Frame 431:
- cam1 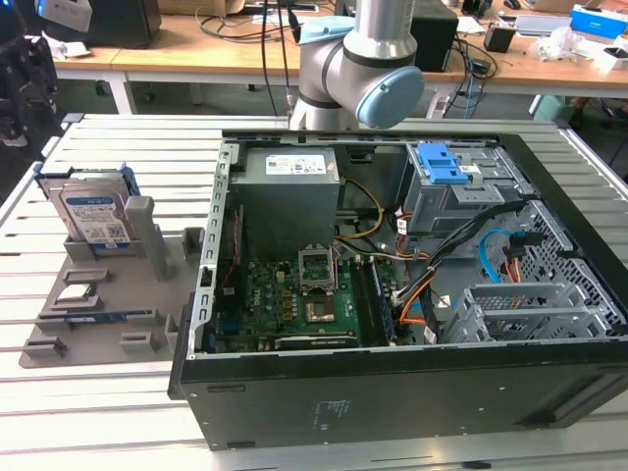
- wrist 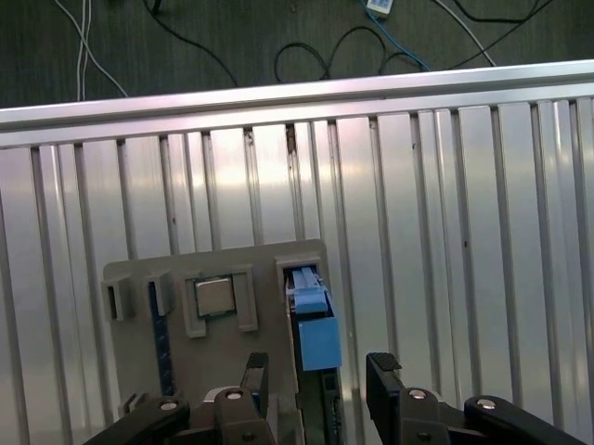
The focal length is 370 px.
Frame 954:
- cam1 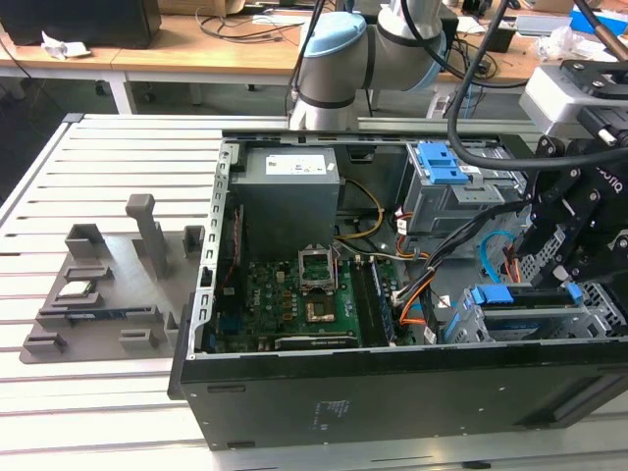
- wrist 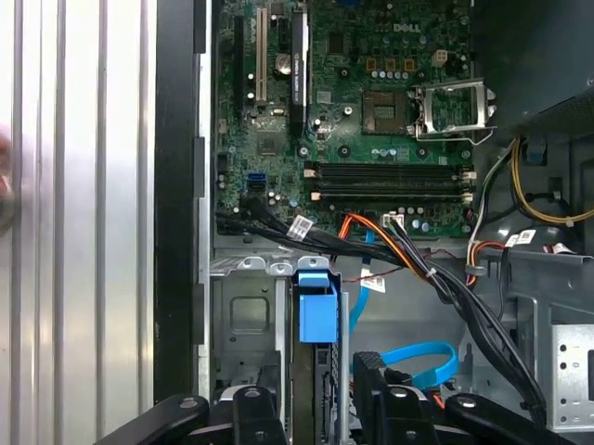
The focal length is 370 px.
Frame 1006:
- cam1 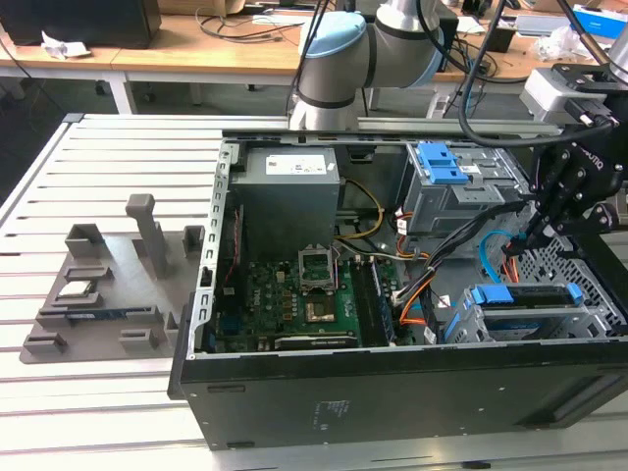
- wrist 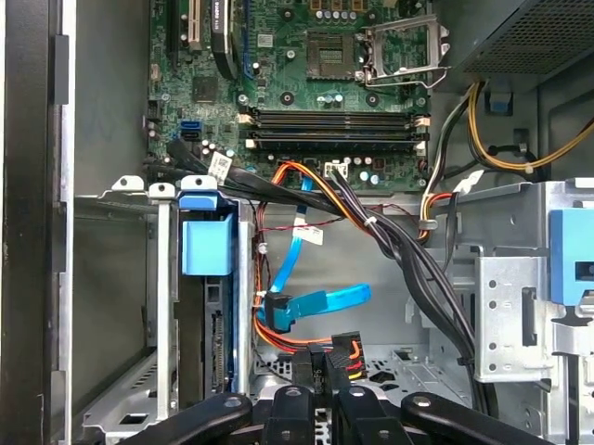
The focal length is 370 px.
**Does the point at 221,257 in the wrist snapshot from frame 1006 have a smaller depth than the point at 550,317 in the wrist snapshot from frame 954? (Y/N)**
Y

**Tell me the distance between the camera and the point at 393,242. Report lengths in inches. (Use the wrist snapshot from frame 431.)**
Around 14.0 in

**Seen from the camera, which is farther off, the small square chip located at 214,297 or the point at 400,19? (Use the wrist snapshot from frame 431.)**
The point at 400,19

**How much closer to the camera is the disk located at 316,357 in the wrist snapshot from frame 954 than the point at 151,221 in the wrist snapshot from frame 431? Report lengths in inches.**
5.5 in

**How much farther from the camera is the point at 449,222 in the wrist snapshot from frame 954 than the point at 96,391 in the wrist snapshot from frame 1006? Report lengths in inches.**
5.8 in

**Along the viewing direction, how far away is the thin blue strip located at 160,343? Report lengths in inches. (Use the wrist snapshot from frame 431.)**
Around 12.7 in

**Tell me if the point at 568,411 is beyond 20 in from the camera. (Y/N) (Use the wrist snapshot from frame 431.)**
N

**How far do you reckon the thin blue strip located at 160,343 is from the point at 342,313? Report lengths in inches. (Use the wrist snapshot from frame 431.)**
Around 6.6 in

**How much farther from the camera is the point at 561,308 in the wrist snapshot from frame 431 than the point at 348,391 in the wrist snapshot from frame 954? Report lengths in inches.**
5.8 in

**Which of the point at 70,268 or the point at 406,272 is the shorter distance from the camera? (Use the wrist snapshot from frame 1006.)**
The point at 70,268

